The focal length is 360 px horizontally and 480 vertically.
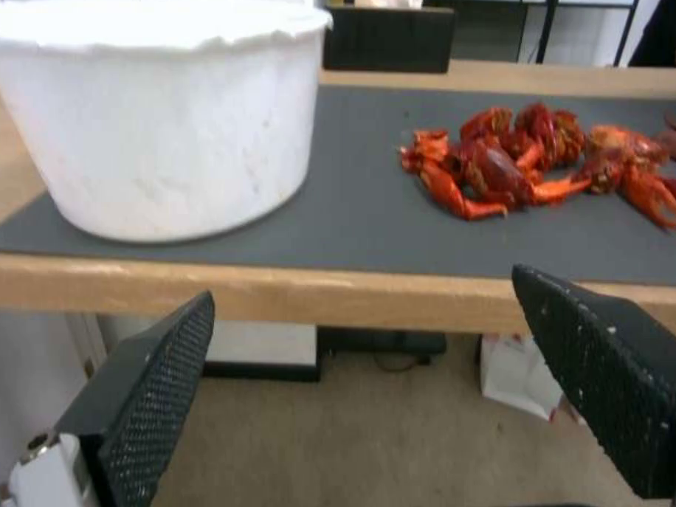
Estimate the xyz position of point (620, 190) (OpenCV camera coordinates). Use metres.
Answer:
(0.251, -0.042, 0.325)

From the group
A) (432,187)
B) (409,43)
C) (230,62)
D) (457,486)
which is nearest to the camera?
(230,62)

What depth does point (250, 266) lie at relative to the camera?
0.728 feet

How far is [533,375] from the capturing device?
1053 mm

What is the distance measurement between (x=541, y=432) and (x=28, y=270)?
120.5 centimetres

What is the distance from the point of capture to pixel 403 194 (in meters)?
0.297

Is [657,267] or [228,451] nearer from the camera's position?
[657,267]

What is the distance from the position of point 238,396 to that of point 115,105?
3.148 feet

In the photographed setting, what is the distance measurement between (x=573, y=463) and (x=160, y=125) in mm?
1204

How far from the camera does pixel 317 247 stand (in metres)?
0.237

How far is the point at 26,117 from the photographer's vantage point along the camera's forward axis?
201mm

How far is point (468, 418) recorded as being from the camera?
1063 millimetres

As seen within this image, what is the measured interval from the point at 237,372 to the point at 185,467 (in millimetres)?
245

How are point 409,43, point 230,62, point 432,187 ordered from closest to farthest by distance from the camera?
1. point 230,62
2. point 432,187
3. point 409,43

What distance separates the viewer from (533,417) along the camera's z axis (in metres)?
1.083

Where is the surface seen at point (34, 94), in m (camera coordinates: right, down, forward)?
(-0.161, -0.063, 0.188)

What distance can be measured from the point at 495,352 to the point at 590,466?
326mm

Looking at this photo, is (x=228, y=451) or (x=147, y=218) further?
(x=228, y=451)

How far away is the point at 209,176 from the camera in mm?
221

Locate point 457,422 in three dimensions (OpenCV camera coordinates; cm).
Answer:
(34.6, 36.8, 105.3)

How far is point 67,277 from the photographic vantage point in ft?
0.720

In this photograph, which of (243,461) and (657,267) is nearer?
(657,267)

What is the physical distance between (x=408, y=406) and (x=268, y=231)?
93.1 cm
